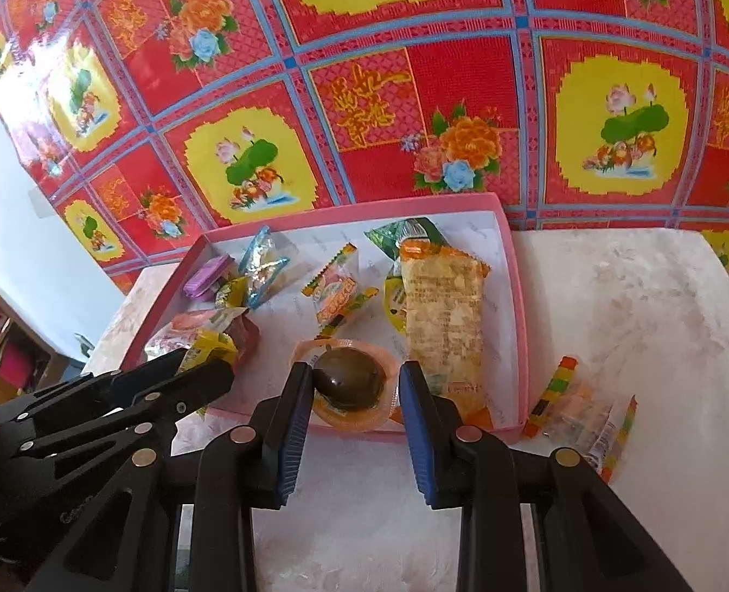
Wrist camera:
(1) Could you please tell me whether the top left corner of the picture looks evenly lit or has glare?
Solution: It has bright, washed-out glare on the shiny surface there.
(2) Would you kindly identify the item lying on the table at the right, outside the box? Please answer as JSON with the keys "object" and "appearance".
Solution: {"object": "wrapper", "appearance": "clear plastic with colourful striped ends"}
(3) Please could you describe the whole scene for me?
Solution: A black two-fingered gripper reaches over a shallow pink-edged box holding several wrapped snacks or sweets. The box sits on a pale, mottled surface, with one more wrapper lying beside it. Behind it is a shiny red covering patterned with flowers and yellow patches.
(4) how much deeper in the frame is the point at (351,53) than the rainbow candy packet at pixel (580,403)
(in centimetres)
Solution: roughly 3.9 cm
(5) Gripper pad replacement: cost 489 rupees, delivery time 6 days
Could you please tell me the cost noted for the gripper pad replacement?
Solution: 489 rupees
